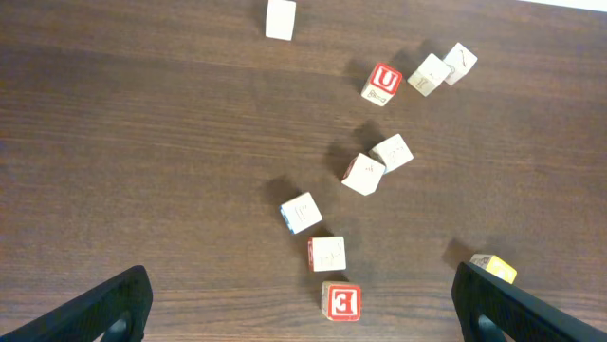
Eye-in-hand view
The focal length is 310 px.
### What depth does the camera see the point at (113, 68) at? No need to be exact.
The depth is 33cm.

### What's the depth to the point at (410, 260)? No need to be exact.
Around 33cm.

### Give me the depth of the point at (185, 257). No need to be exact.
Looks like 30cm.

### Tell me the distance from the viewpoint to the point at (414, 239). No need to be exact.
Estimated at 34cm.

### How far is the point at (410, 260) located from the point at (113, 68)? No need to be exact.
Just about 38cm.

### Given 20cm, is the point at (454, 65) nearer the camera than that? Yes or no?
No

